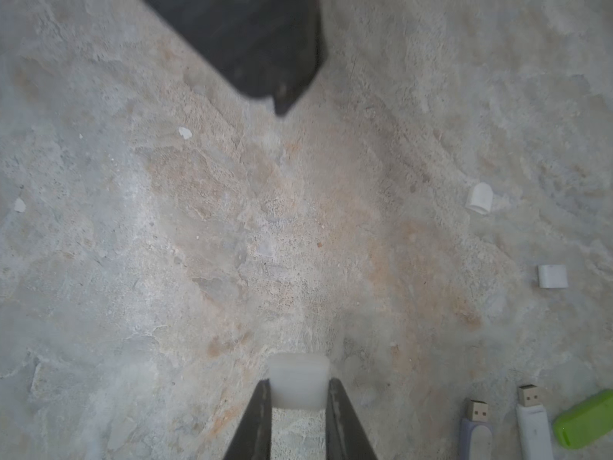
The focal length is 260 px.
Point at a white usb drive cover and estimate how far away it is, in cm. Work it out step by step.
Position in the image: (298, 372)
Edges: (269, 380), (328, 382)
Span in pixels = sqrt((328 - 269)**2 + (382 - 380)**2) = 59 px
Actual span ~ 2.0 cm
Distance = focal length * actual span / span in pixels = 260 * 2.0 / 59 = 8.8 cm
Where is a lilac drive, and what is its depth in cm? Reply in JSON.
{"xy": [475, 425], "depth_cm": 17.9}
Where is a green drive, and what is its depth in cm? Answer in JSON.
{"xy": [590, 417], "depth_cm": 18.5}
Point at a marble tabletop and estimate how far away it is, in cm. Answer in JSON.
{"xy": [138, 259], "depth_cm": 16.9}
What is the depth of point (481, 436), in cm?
17.9
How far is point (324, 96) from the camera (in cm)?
19.6
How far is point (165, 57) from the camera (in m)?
0.185
